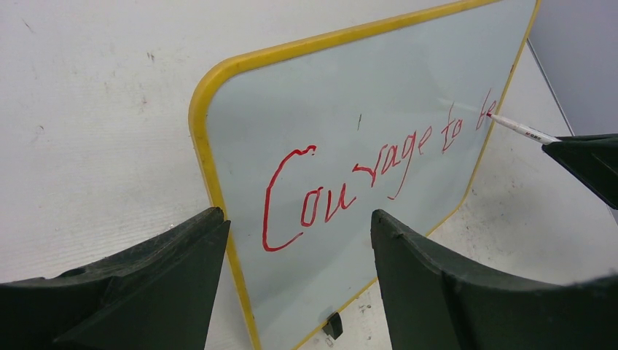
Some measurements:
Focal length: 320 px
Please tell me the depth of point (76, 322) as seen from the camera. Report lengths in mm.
approx. 56 millimeters
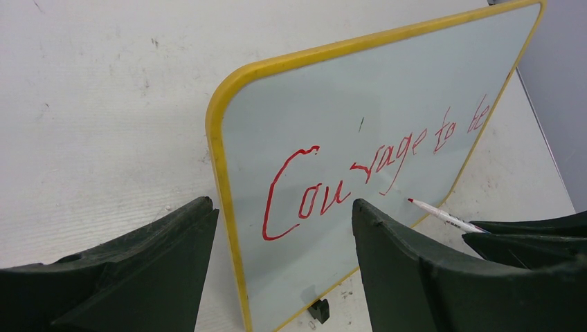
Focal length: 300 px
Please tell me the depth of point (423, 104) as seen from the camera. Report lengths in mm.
approx. 237 millimeters
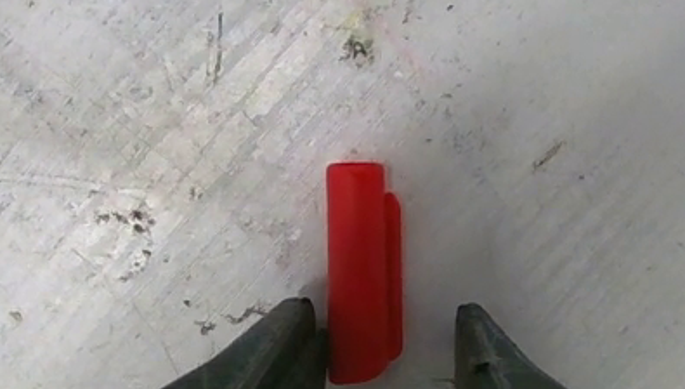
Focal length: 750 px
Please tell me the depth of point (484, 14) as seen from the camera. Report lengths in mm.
approx. 143 millimeters
